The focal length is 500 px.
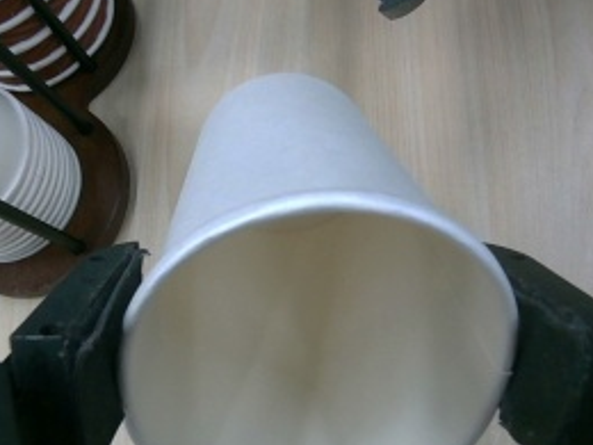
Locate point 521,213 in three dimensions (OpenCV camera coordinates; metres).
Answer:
(0.099, -0.004, 0.226)

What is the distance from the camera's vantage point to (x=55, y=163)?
0.734 ft

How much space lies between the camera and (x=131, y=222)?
24.8 cm

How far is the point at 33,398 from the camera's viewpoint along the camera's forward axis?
0.204ft

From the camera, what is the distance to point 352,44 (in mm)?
263

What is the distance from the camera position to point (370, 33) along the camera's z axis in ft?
0.864

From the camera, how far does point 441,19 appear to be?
0.854ft

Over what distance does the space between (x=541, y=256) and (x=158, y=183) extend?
0.183 metres

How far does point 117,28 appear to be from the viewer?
27.1cm

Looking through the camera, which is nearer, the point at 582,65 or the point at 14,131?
the point at 14,131

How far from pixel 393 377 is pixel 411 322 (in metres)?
0.011

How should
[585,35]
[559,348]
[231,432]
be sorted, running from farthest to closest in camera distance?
[585,35] > [231,432] > [559,348]

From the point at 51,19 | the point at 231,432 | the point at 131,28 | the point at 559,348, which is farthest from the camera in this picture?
the point at 131,28

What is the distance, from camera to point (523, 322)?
78 millimetres

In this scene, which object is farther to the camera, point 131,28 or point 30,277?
point 131,28

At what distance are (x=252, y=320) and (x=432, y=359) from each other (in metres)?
0.040

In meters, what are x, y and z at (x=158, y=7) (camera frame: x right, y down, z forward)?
(-0.081, -0.125, 0.286)

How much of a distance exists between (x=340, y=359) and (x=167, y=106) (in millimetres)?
203

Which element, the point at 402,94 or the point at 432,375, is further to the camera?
the point at 402,94

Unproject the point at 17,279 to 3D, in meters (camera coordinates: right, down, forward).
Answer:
(-0.137, 0.028, 0.232)

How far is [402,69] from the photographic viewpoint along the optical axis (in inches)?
10.03

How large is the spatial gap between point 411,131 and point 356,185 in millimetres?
187
